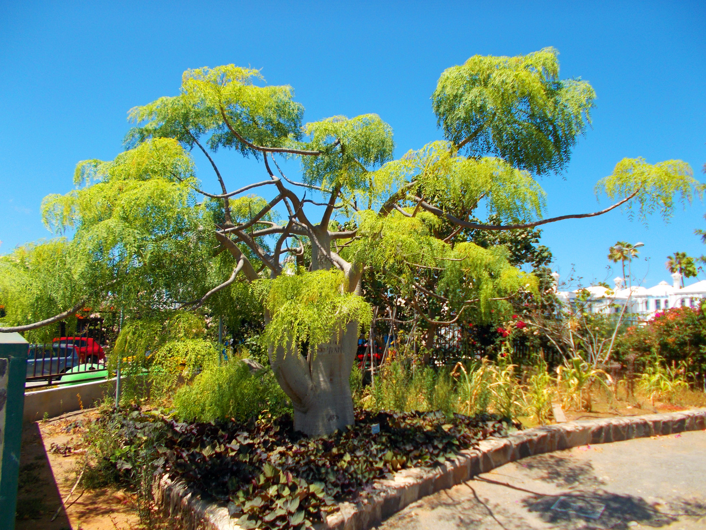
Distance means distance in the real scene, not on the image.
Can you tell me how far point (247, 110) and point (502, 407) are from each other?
5.19 m

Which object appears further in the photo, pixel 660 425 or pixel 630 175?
pixel 660 425

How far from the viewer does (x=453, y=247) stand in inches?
281

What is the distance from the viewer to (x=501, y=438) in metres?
5.27

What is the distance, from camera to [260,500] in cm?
318

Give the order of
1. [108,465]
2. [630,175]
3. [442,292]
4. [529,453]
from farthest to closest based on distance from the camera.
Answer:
[442,292] > [529,453] > [108,465] > [630,175]

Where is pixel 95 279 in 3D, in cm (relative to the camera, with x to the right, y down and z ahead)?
(-194, 11, 334)

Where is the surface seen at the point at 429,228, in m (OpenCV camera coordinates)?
(1.21, -0.57, 6.98)

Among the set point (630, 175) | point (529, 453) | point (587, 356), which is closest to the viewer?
point (630, 175)

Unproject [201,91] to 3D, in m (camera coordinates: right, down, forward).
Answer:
(-1.47, -1.68, 4.28)

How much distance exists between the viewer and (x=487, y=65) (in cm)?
406

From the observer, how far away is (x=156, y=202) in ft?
11.5

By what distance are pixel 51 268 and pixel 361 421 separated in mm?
3758

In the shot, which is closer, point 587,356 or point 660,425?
point 660,425

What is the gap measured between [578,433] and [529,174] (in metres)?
3.75

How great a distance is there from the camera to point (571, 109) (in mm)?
4023

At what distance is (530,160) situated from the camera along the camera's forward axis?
3.98 m

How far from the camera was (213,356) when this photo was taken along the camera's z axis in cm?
410

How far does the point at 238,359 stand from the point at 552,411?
4910 mm

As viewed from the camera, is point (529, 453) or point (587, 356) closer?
point (529, 453)

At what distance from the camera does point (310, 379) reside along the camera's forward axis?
5.13 meters

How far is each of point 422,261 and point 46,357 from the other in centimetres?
748

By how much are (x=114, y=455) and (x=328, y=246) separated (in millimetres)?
3120
